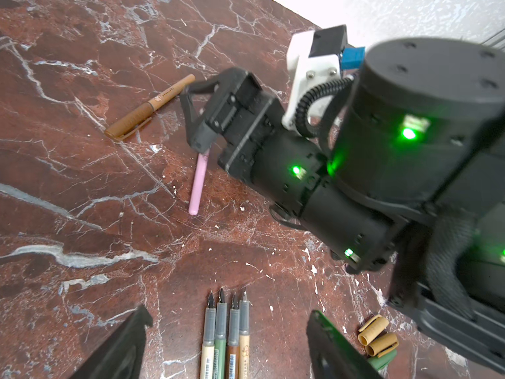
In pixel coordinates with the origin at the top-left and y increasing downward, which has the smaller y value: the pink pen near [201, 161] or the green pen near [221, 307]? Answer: the pink pen
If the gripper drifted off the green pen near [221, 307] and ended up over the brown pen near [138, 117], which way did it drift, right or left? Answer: left
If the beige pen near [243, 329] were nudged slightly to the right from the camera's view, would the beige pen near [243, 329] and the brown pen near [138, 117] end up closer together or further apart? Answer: further apart
